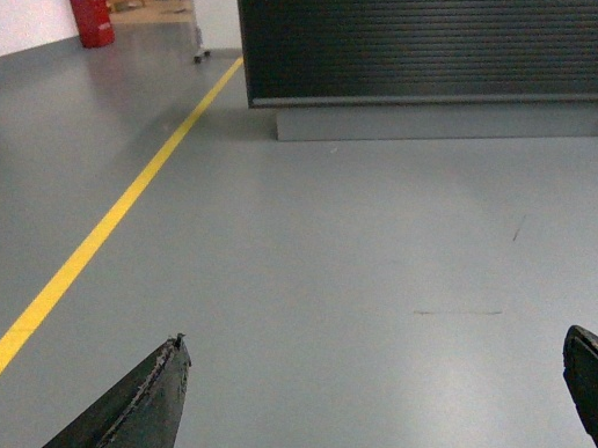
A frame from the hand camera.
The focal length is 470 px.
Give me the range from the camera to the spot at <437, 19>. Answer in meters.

1.55

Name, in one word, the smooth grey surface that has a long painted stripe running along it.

Floor

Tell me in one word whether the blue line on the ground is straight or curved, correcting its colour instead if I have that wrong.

Yellow

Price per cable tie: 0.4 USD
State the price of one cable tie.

One cable tie costs 0.4 USD.

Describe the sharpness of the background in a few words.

Slightly soft and blurry

